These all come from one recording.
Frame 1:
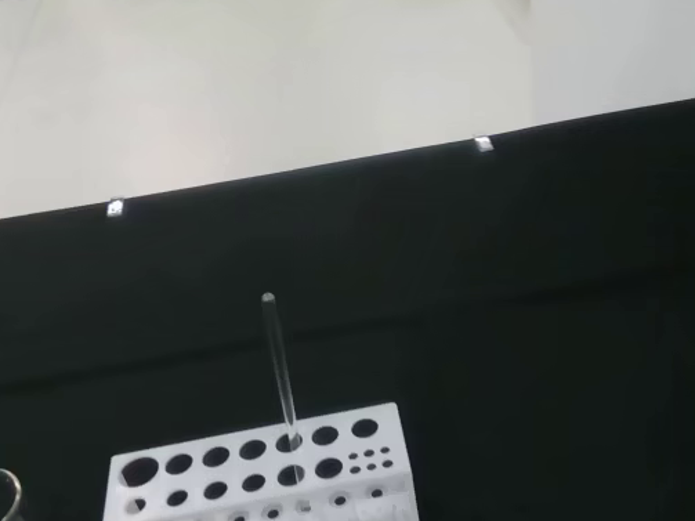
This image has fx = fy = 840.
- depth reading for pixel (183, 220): 109.2 cm
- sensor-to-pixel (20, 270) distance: 104.8 cm
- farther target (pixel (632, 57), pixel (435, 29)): Pixel (435, 29)
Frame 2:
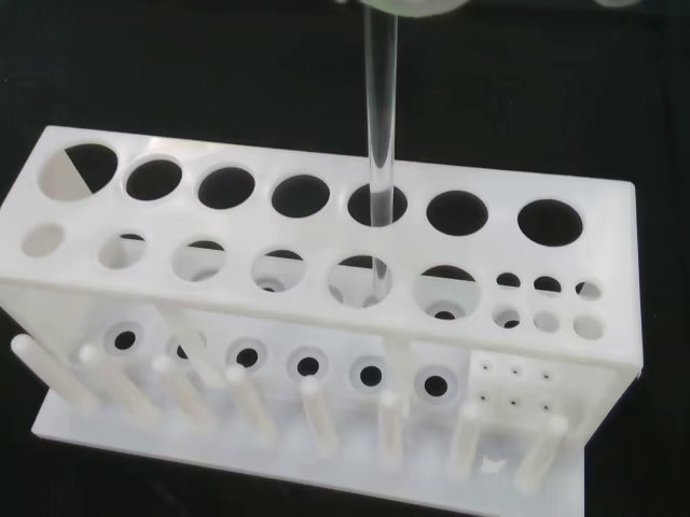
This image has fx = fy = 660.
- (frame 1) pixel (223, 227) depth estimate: 106.5 cm
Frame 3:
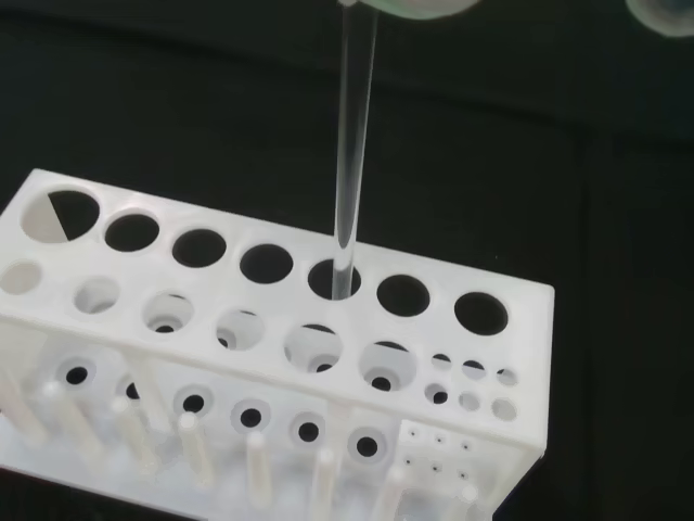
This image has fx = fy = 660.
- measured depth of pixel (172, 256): 26.6 cm
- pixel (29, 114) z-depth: 42.7 cm
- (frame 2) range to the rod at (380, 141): 18.7 cm
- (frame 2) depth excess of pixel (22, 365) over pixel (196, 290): 8.8 cm
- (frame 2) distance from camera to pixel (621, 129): 36.1 cm
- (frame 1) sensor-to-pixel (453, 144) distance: 115.6 cm
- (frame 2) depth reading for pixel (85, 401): 27.7 cm
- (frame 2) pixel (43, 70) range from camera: 41.7 cm
